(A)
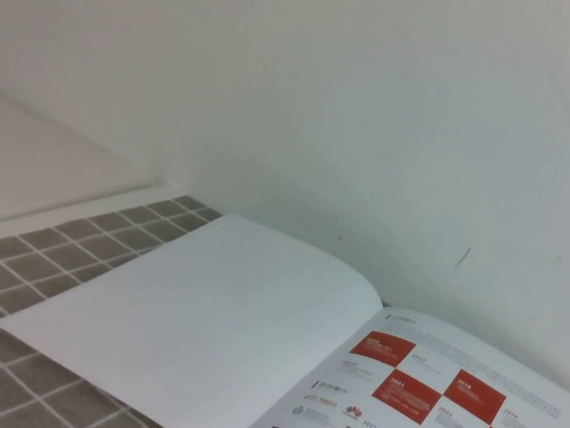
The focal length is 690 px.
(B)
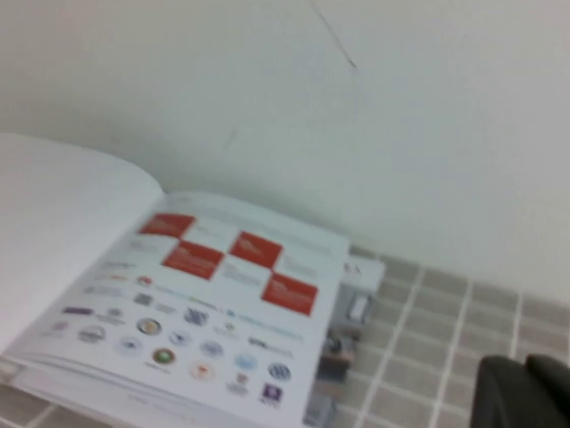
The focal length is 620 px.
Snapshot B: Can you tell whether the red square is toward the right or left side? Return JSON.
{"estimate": "left"}

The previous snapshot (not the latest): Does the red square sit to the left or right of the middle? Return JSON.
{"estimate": "right"}

